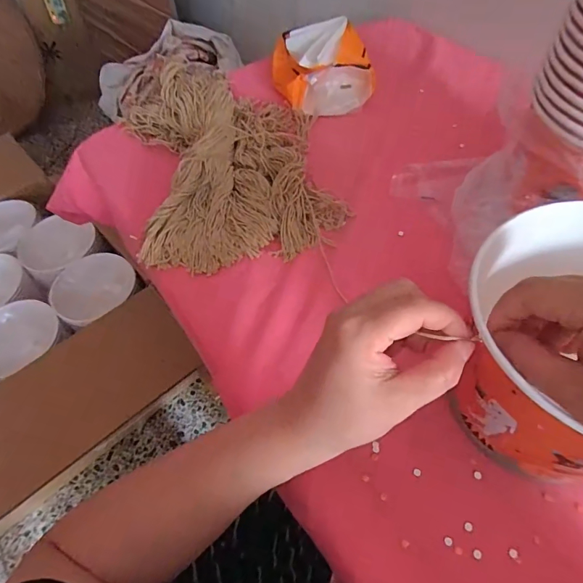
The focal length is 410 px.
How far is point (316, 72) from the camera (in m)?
0.52
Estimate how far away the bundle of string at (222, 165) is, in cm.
49.1
